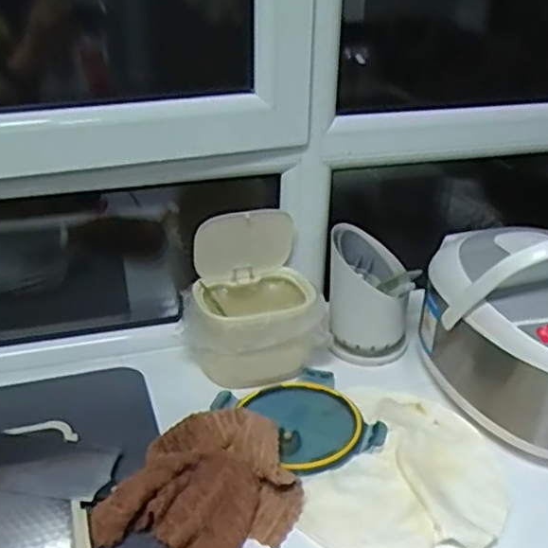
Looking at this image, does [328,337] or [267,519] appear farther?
[328,337]

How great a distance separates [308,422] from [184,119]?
0.403m

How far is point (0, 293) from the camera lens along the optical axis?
41.80 inches

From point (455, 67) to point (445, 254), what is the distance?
1.529 metres

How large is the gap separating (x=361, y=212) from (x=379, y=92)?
41.66 inches

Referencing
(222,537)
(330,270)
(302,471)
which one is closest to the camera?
(222,537)

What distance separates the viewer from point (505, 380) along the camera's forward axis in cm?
81.4

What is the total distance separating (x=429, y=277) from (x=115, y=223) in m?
0.614

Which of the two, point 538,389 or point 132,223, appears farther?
point 132,223

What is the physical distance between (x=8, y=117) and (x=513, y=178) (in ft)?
3.033

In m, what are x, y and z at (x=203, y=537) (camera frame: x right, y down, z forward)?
(-0.070, 0.264, 0.667)

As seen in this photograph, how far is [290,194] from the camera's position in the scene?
93.0 centimetres

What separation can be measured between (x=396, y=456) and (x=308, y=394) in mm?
155

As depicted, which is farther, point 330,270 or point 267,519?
point 330,270

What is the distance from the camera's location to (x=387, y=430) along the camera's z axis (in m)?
0.802

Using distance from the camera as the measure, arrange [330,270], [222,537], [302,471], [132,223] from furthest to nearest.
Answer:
[132,223], [330,270], [302,471], [222,537]

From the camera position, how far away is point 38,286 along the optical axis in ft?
3.599

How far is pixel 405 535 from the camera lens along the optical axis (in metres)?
0.690

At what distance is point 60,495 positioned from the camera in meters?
0.711

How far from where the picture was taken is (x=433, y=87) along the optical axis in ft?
7.246

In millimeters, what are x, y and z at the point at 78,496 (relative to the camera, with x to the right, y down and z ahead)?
(-211, 240, 712)

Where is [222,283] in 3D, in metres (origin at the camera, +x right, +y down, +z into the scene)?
(-0.071, 0.013, 0.928)

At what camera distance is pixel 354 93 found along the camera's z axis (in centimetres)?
206.7
